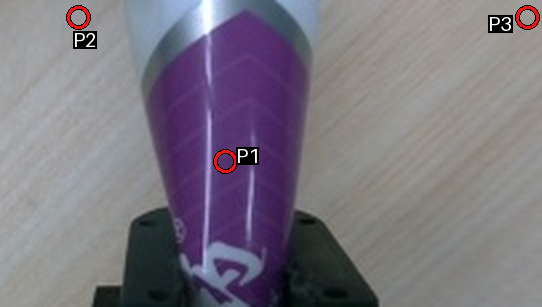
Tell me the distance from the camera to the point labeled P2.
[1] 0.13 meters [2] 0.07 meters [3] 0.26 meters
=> 1
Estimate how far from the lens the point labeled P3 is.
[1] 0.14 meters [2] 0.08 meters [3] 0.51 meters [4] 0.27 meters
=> 1
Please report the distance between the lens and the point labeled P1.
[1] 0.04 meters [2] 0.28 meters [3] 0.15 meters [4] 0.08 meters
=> 4
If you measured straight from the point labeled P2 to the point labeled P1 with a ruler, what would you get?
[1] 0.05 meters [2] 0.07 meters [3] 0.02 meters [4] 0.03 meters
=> 2
